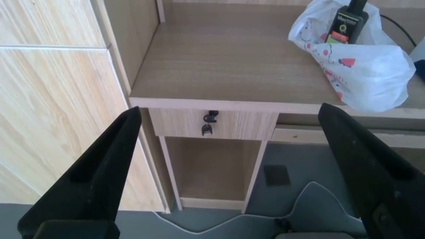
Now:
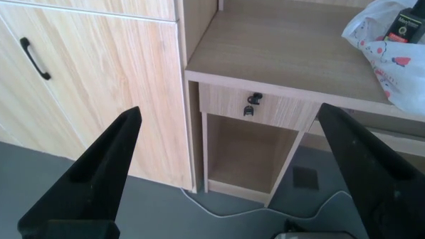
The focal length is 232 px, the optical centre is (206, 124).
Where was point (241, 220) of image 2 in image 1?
[221, 232]
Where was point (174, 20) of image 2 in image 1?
[105, 47]
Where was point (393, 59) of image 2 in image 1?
[339, 60]
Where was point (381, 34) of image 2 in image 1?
[325, 31]
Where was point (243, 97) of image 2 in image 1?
[198, 117]
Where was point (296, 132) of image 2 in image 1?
[259, 141]
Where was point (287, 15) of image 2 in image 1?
[233, 20]
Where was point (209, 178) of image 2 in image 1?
[181, 196]
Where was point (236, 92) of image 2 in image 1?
[190, 112]
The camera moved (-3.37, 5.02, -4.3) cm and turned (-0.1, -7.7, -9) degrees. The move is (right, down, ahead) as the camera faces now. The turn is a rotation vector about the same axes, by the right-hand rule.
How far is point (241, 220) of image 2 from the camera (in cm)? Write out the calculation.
In image 1: (221, 232)
Lens distortion: small
With the camera's turn undone = (221, 232) rotated by (0.1, 7.7, 9) degrees = (235, 236)
Disparity in y = 236 - 220 = 16 px
Pixels from centre = 236 - 124 = 112 px
Depth = (focal length * move down - pixels from centre * move ahead) / disparity = (232 * 5.02 - 112 * (-4.3)) / 16 = (1164.64 - (-481.6)) / 16 = 1646.24 / 16 = 102.9 cm
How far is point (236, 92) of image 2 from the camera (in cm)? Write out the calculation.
In image 1: (190, 112)
Lens distortion: small
With the camera's turn undone = (190, 112) rotated by (0.1, 7.7, 9) degrees = (223, 112)
Disparity in y = 112 - 92 = 20 px
Pixels from centre = 112 - 124 = -12 px
Depth = (focal length * move down - pixels from centre * move ahead) / disparity = (232 * 5.02 - (-12) * (-4.3)) / 20 = (1164.64 - 51.6) / 20 = 1113.04 / 20 = 55.7 cm
